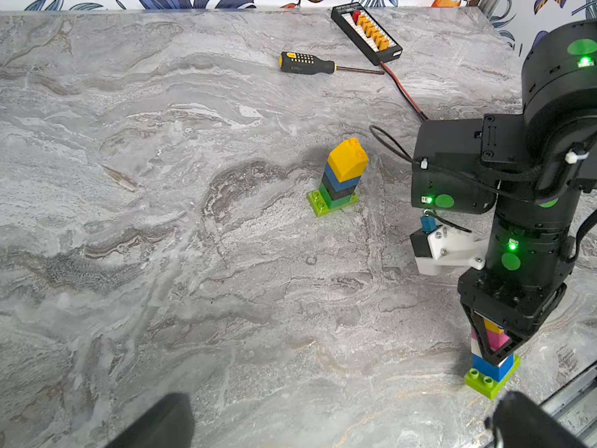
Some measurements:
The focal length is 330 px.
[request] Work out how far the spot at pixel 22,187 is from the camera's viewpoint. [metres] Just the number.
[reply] 0.406
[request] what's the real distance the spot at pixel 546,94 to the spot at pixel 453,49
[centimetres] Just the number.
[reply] 57.8
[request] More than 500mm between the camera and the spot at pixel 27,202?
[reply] Nope.
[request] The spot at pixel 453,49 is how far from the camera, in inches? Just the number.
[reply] 26.3
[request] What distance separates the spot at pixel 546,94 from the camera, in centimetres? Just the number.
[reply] 19.0
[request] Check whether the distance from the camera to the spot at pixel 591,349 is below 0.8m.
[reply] Yep.
